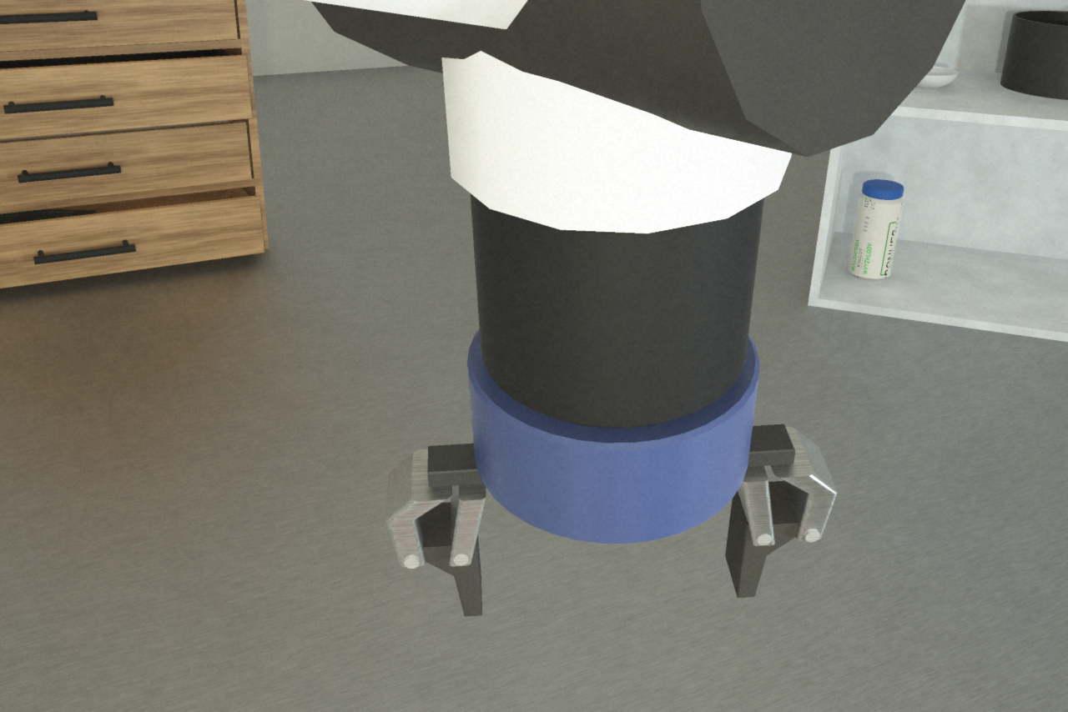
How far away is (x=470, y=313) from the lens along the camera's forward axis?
1457 mm

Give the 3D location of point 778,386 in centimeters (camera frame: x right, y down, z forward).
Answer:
(29.7, 3.7, 127.5)

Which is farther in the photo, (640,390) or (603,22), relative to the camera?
(640,390)

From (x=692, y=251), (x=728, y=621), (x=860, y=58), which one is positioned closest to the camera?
(x=860, y=58)

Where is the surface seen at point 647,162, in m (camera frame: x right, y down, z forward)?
(0.023, -0.039, 0.214)

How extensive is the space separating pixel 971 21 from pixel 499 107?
5.172ft

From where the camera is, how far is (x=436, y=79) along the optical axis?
9.591 feet

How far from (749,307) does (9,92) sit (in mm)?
1368

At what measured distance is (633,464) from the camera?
26.4 cm

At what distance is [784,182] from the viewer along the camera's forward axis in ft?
6.807

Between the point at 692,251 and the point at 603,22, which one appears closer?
the point at 603,22

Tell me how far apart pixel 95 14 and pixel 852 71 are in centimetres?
141.1

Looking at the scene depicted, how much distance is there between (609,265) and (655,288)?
1.2 cm

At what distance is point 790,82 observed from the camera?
18.2 cm

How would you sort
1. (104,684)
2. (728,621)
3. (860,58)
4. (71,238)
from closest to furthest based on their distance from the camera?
(860,58) < (104,684) < (728,621) < (71,238)

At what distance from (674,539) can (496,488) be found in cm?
72.2

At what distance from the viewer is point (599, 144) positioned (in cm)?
21.3

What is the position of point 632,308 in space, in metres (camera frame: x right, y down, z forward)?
(0.023, -0.011, 0.241)

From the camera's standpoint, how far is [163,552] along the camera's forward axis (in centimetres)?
95.2

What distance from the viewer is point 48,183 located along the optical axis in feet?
4.848

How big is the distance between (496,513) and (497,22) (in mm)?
852

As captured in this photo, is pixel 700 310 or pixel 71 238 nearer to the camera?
pixel 700 310

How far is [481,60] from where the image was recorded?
0.702 feet
